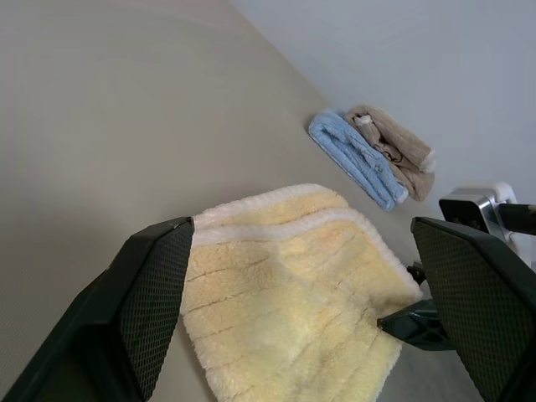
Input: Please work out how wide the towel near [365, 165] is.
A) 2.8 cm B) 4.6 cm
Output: B) 4.6 cm
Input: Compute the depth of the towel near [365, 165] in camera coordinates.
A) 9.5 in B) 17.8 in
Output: B) 17.8 in
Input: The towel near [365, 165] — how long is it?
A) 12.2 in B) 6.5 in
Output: B) 6.5 in
